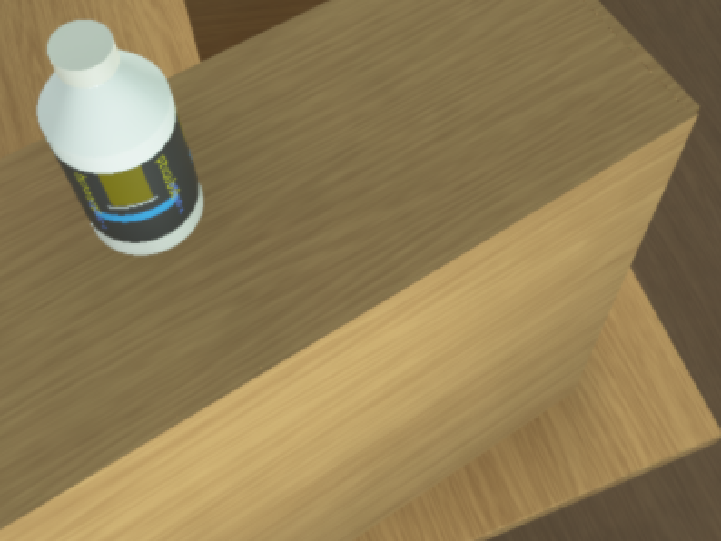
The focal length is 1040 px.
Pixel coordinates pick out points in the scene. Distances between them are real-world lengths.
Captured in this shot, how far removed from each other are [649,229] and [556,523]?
24.12 inches

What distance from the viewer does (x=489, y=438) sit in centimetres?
104.1

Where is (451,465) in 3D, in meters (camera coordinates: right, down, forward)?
(0.091, 0.193, 1.037)

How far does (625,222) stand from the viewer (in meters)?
0.73

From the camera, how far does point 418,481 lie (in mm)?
1009

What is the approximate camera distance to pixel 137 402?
0.56 metres

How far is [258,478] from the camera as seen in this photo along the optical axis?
71.2 centimetres

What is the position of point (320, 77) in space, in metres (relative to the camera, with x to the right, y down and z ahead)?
(-0.025, -0.123, 0.657)

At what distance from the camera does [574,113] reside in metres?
0.64

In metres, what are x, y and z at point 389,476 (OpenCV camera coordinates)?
(0.027, 0.181, 0.923)

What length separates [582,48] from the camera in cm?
66.2

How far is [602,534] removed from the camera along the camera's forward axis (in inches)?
69.28

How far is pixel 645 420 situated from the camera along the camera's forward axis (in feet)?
3.57
